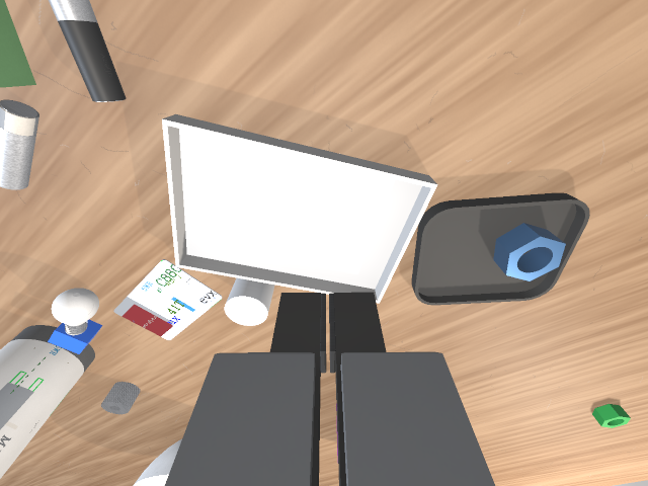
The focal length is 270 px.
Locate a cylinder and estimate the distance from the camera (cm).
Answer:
(249, 302), 18.4 cm

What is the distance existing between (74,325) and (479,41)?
1.067 feet

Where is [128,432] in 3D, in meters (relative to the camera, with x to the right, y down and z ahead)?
(-0.268, 0.260, 0.370)

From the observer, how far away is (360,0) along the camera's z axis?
12.0cm

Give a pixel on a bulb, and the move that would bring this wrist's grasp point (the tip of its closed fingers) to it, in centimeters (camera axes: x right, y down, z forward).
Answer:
[75, 309], offset (-18.6, 3.0, 11.4)

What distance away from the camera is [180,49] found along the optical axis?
13.0 centimetres

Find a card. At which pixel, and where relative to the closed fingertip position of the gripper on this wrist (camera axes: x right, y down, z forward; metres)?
(167, 301), offset (-0.132, 0.029, 0.139)

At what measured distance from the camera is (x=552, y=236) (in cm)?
17.0

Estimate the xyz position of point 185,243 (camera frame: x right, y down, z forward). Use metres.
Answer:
(-0.097, 0.000, 0.189)

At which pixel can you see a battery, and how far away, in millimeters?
(88,49), 120 millimeters

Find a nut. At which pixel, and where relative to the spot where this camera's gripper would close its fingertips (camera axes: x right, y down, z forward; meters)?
(533,258), offset (0.142, -0.009, 0.098)

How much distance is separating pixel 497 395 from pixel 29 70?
45.9 centimetres

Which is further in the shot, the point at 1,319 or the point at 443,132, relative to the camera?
the point at 1,319

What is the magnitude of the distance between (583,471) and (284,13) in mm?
700

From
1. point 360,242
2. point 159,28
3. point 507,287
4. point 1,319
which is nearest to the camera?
point 159,28

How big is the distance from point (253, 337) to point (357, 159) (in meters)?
0.187

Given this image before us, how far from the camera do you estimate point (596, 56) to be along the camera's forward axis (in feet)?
0.425

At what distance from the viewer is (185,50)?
0.130m

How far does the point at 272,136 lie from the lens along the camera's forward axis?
0.152 m

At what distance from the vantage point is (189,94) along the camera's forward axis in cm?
14.1

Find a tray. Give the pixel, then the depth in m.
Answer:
(287, 210), 0.174 m

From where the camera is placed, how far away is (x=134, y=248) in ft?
0.645
